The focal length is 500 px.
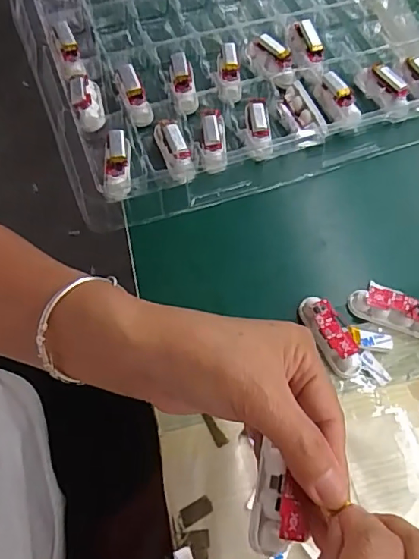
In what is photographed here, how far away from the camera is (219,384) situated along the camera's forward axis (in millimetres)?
232

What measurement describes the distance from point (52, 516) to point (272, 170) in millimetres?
334

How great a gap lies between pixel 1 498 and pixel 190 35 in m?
0.42

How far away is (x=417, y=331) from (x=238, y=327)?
0.580 feet

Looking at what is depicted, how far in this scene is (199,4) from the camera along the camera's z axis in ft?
1.72

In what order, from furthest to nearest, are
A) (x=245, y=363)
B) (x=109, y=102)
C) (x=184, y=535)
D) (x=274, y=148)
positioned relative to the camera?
(x=109, y=102), (x=274, y=148), (x=184, y=535), (x=245, y=363)

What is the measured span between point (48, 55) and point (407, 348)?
390 millimetres

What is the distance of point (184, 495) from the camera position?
1.053 feet

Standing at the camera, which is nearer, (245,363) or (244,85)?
(245,363)

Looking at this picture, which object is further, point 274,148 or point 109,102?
point 109,102

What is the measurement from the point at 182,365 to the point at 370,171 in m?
0.29

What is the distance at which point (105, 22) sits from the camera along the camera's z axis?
1.652 feet

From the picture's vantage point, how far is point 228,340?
0.25m

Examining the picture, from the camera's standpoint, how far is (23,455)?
0.41 m

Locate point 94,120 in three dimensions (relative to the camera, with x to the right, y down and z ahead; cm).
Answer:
(-9.7, -13.6, 42.5)

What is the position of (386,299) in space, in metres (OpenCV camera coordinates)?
(0.129, 0.014, 0.362)

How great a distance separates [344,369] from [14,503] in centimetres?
25.9

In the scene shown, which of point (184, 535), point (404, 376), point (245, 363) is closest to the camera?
point (245, 363)

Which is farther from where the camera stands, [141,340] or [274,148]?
[274,148]

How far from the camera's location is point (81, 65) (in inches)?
17.89

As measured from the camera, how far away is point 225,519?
314 mm

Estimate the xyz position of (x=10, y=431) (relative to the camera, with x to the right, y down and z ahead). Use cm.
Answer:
(-15.9, 12.1, 41.7)

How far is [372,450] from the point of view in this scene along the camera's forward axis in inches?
13.15
